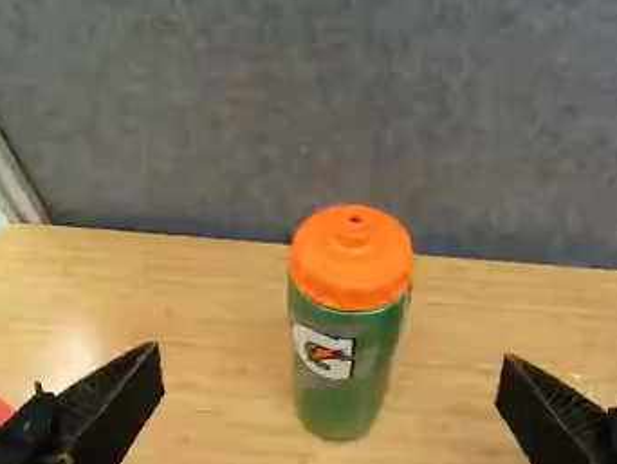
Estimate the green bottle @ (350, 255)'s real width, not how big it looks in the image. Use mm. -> 64 millimetres
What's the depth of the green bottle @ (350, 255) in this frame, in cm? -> 22.6 centimetres
